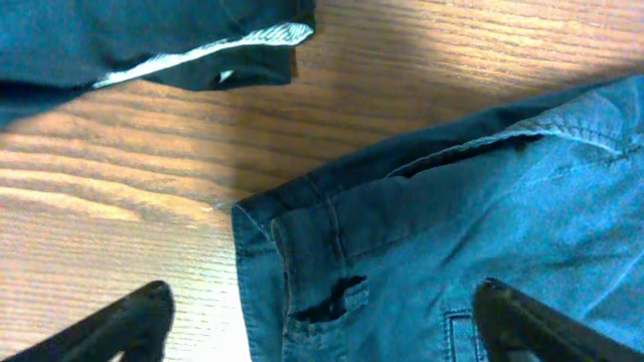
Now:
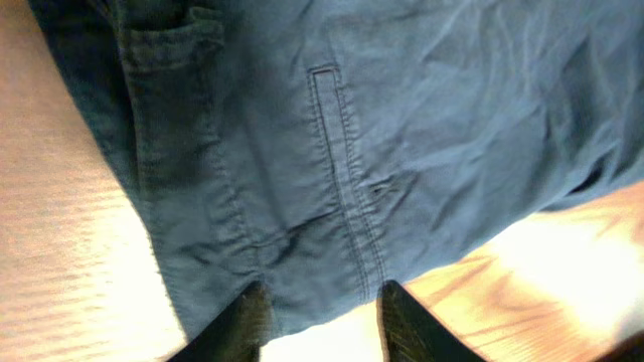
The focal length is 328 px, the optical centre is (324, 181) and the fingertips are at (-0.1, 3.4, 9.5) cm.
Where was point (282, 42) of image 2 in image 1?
[422, 286]
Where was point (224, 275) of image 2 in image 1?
out of view
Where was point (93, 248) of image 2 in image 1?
out of view
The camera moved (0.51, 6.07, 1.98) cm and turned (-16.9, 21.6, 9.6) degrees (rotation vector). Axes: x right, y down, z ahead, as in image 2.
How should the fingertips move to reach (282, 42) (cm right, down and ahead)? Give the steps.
Match in image 1: (422, 286)
Lens distortion: small
Without the rotation = (422, 286) rotated by (16.9, -21.6, -9.6) degrees = (301, 177)
Parallax in y = 177 - 42 = 135 px
Pixels from centre = 177 - 181 = -4 px
Depth = (focal length * move down - pixels from centre * move ahead) / parallax = (328 * 6.07 - (-4) * 1.98) / 135 = (1990.96 - (-7.92)) / 135 = 1998.88 / 135 = 14.8 cm
Right of the camera = (x - centre x) * depth / focal length = (282 - 324) * 14.8 / 328 = -1.9 cm
Down from the camera = (y - centre y) * depth / focal length = (42 - 181) * 14.8 / 328 = -6.3 cm
Offset = (right, down, depth) - fingertips = (-1.9, -6.3, 14.8) - (-0.1, 3.4, 9.5) = (-1.8, -9.7, 5.3) cm
Between the fingers? no
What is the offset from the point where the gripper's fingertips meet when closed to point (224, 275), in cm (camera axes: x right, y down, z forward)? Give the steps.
Match in image 1: out of view, so can't triangulate
Estimated depth: about 16.2 cm
Right of the camera = (x - centre x) * depth / focal length = (224 - 324) * 16.2 / 328 = -4.9 cm
Down from the camera = (y - centre y) * depth / focal length = (275 - 181) * 16.2 / 328 = 4.6 cm
Offset = (right, down, depth) - fingertips = (-4.9, 4.6, 16.2) - (-0.1, 3.4, 9.5) = (-4.8, 1.2, 6.7) cm
Between the fingers? no
